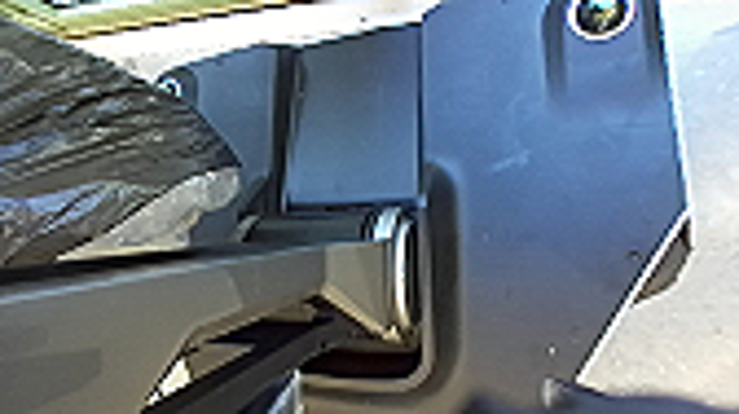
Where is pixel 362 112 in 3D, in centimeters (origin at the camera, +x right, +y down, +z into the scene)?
(-0.7, -12.0, 50.4)

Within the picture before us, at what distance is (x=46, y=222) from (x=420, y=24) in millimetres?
425

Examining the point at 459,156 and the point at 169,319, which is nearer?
the point at 169,319

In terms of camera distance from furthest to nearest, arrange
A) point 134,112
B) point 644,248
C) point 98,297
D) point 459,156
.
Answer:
1. point 459,156
2. point 644,248
3. point 134,112
4. point 98,297

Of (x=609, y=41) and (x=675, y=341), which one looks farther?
(x=675, y=341)

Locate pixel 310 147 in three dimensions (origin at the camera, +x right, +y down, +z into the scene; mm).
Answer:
(-77, -78, 525)

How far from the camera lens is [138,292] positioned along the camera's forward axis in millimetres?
150

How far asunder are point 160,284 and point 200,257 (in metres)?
0.035

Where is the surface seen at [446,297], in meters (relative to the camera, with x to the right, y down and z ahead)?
(0.077, 0.089, 0.390)

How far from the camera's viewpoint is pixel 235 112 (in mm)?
540

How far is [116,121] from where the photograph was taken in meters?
0.244

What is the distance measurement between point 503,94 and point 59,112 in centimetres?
37.0

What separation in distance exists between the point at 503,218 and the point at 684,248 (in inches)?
6.20

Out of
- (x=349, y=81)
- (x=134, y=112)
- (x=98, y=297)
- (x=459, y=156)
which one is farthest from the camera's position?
(x=349, y=81)

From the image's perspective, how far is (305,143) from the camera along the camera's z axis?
52.9 cm

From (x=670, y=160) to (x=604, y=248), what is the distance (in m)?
0.096

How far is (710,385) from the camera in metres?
0.564

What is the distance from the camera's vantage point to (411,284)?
1.183ft

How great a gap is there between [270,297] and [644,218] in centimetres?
32.9

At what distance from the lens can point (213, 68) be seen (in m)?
0.561

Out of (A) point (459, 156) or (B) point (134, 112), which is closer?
(B) point (134, 112)

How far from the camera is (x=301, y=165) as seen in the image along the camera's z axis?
0.525 metres

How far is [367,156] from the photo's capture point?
489 mm
